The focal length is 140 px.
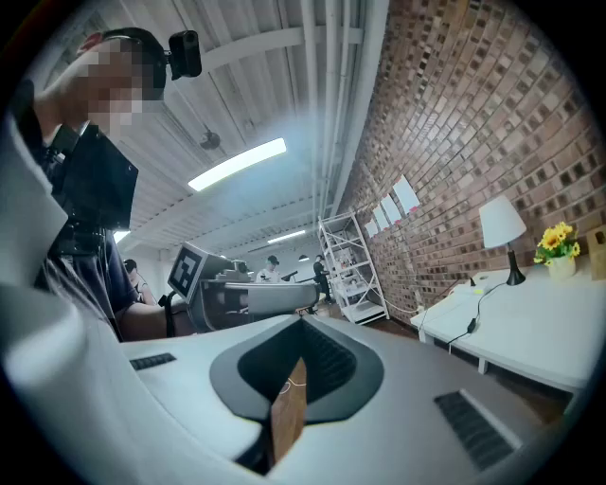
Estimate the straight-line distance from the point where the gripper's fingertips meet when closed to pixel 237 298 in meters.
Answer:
0.08

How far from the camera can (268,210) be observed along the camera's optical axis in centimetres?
362.4

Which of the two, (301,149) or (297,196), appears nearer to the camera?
(301,149)

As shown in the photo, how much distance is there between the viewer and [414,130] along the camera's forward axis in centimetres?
70.3

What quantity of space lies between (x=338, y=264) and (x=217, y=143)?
2.34 meters

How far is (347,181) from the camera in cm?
221.1

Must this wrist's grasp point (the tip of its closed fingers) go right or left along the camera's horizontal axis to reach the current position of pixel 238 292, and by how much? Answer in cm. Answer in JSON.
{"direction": "left", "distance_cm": 6.4}

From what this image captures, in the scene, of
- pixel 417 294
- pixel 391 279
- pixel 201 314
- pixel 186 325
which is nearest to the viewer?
pixel 201 314

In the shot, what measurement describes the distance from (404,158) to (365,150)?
63.0cm

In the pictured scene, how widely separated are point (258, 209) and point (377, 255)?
9.329 feet

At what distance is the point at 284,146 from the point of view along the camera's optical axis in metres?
1.30

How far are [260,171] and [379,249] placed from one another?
7.288 ft

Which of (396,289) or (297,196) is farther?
(297,196)

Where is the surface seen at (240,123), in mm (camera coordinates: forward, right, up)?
(1373, -760, 1424)

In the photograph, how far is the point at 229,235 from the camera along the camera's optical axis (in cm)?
366.3

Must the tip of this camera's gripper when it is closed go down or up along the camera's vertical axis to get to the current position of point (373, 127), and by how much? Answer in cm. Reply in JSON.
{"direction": "up", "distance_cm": 116.0}

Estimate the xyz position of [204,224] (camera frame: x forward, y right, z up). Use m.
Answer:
(3.230, -2.486, 0.414)

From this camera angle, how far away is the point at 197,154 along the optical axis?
4.976ft

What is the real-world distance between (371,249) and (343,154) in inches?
60.80

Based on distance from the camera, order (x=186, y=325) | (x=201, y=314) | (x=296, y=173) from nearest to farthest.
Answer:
(x=201, y=314)
(x=186, y=325)
(x=296, y=173)

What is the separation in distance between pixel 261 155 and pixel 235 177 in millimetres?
1139

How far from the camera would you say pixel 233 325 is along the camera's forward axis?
147mm

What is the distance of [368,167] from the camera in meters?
1.49

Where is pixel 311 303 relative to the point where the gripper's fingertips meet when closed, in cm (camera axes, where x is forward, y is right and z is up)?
(3.8, 1.6, -1.5)

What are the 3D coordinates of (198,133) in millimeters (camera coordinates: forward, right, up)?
(1250, -1254, 1294)

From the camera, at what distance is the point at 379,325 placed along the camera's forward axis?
1.85 metres

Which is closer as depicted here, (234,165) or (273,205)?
(234,165)
